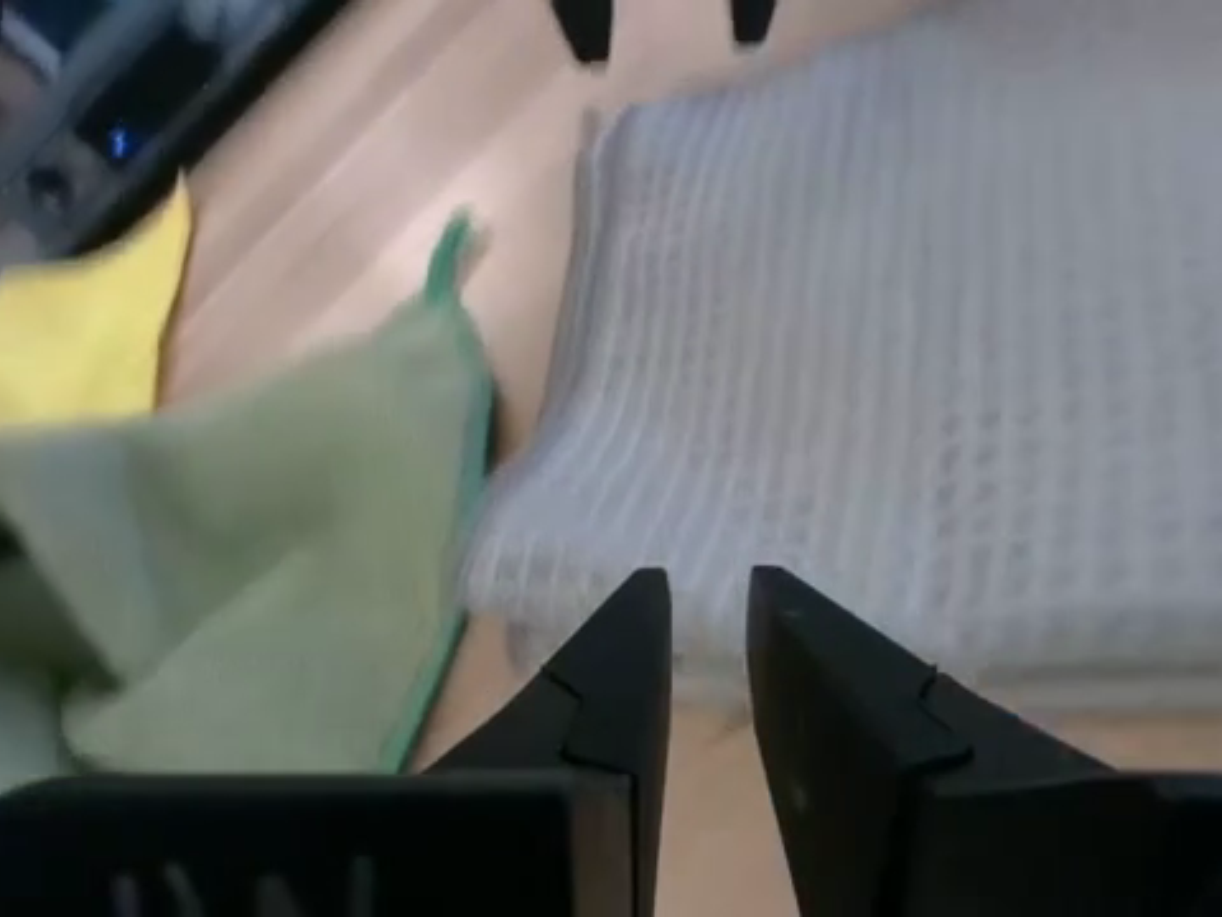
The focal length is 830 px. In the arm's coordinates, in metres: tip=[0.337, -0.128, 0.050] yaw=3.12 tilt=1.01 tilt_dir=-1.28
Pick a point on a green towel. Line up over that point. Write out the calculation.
Green towel: at (143, 594)
Going straight down, the gripper lands at: (805, 721)
Gap right in the picture ≈ -0.180 m
Gap up in the picture ≈ 0.055 m
Picture right, in the arm's axes = (cos(yaw), sin(yaw)) = (cos(3.12), sin(3.12)) = (-1.000, 0.022)
Picture up, in the arm's axes = (-sin(yaw), cos(yaw)) = (-0.022, -1.000)
Move = gap right * picture right + gap up * picture up = -0.180 * (-1.000, 0.022) + 0.055 * (-0.022, -1.000) = (0.179, -0.059) m
New position = tip + move = (0.337, -0.128) + (0.179, -0.059) = (0.516, -0.187) m
Distance to move = sqrt(0.179^2 + (-0.059)^2) = 0.188 m
Lined up before the move (within 0.02 m)? 0.188 >= 0.02, so no
